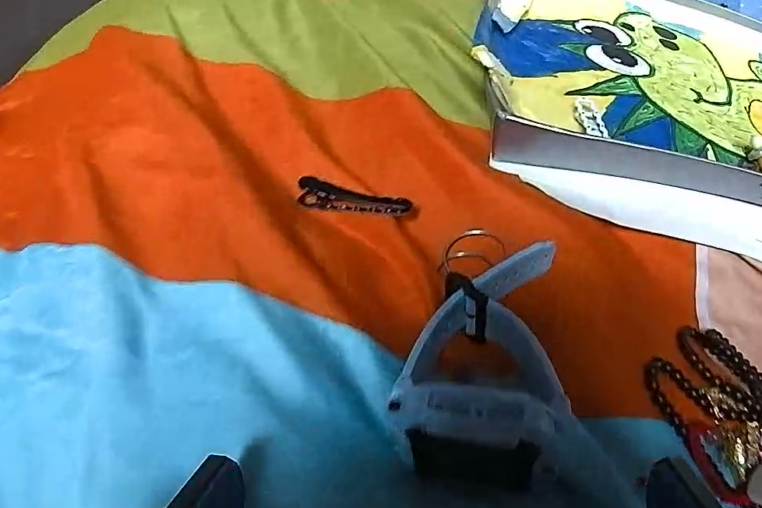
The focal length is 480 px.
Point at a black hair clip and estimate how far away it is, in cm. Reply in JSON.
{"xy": [358, 199], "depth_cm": 22.4}
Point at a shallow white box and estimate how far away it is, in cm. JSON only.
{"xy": [696, 164], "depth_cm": 23.6}
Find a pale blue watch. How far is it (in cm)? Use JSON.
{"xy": [478, 390], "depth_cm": 13.5}
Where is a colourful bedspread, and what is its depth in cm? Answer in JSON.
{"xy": [128, 125], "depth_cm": 18.8}
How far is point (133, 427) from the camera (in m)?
0.121
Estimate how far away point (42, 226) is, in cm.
15.6
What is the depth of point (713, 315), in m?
0.244
